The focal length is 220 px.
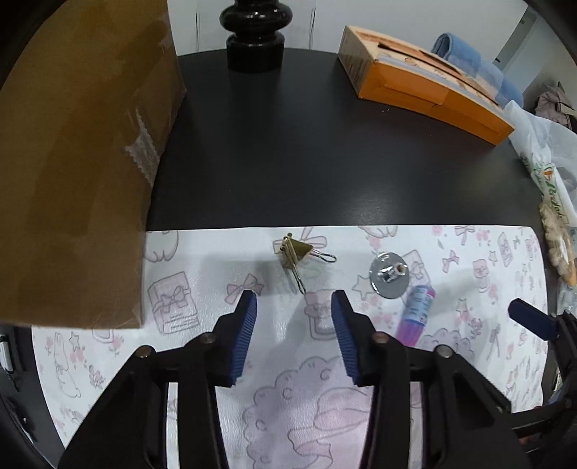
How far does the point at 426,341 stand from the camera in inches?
5.95

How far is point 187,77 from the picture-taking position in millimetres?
225

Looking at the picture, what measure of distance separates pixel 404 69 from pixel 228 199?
251 mm

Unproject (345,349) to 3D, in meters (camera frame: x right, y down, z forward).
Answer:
(0.023, 0.049, 0.087)

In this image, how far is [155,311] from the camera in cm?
13.7

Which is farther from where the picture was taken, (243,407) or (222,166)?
(222,166)

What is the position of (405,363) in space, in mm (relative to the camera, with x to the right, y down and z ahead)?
(39, 44, 61)

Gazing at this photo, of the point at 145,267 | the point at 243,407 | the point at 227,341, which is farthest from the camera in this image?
the point at 145,267

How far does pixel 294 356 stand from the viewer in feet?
0.46

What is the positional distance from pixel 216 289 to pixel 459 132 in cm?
40.3

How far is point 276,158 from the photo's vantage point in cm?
18.9

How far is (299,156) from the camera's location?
19.3cm

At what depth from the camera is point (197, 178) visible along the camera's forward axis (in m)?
0.17

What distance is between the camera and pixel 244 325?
0.306 ft

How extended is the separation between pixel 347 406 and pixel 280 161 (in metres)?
0.21

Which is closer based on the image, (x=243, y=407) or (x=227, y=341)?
(x=227, y=341)

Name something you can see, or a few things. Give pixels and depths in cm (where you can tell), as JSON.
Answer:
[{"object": "patterned mat", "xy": [479, 252], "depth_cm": 18.7}, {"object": "black vase", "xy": [255, 34]}, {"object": "orange carton", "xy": [422, 86], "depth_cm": 20.0}, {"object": "black table", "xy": [324, 152], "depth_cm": 19.8}, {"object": "cardboard box", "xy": [75, 152]}, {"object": "gold binder clip", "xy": [296, 251], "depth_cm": 13.4}]

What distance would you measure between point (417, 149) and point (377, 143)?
59 mm
